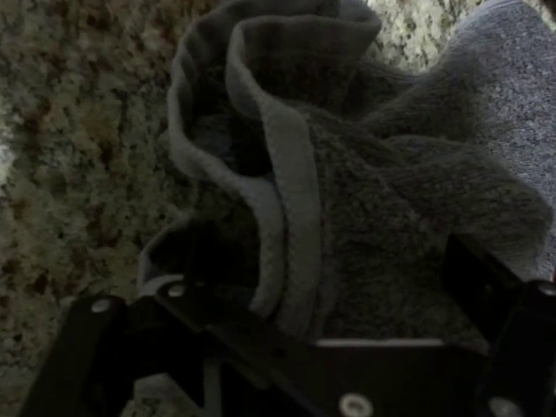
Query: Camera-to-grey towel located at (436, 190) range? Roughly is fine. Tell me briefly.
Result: Looks like 18 cm.
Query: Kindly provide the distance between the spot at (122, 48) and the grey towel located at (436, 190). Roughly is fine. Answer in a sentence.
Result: I get 16 cm.
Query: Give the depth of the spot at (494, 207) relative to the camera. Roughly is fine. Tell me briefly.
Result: Around 18 cm.
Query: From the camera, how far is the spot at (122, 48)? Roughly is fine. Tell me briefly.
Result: Maybe 21 cm.
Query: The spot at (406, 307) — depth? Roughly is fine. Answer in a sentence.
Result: The spot at (406, 307) sits about 15 cm away.
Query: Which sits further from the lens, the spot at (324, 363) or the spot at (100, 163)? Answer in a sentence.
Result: I think the spot at (100, 163).
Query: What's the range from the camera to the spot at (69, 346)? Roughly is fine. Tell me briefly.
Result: Maybe 9 cm.
